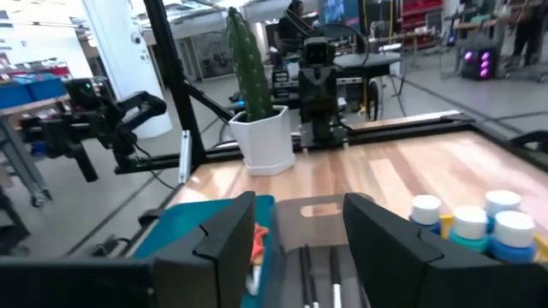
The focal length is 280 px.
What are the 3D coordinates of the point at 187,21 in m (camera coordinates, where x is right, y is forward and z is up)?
(-1.601, 5.096, 2.470)

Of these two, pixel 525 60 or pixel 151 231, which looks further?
pixel 525 60

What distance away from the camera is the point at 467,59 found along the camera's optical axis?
177.46 inches

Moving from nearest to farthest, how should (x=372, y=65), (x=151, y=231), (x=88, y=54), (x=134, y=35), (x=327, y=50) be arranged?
(x=151, y=231), (x=327, y=50), (x=372, y=65), (x=134, y=35), (x=88, y=54)

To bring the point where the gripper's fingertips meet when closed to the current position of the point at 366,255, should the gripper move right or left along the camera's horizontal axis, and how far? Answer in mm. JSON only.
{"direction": "right", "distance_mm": 18}

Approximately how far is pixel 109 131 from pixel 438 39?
6163 millimetres

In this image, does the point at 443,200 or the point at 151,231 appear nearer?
the point at 151,231

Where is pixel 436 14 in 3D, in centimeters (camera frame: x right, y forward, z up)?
(303.1, 514.5, 264.7)

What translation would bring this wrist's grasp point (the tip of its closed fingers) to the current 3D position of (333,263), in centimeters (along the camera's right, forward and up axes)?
(6.9, 26.3, -12.6)

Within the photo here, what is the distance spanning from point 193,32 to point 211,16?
1.517ft

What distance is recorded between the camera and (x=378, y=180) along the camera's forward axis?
558mm

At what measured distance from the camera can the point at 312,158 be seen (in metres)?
0.716

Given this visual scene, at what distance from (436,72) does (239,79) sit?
5.815 m

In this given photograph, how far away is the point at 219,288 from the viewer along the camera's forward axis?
63 mm

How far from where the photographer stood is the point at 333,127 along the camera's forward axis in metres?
0.783

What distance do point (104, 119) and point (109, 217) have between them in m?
2.119

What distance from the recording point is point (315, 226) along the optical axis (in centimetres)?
40.3

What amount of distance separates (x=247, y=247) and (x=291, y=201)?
0.308 metres

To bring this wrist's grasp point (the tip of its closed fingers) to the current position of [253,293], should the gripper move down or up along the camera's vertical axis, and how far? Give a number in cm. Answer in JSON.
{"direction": "down", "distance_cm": 15.6}

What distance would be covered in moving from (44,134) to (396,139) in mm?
876

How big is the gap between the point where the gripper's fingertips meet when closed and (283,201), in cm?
29.0

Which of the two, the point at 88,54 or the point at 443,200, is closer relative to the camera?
the point at 443,200

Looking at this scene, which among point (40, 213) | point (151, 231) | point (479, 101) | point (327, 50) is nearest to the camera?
point (151, 231)

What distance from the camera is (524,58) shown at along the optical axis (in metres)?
4.129

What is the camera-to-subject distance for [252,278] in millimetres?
373

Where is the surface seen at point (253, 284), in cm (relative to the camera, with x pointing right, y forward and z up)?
(-2.6, 36.3, -16.8)

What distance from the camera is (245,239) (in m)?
0.088
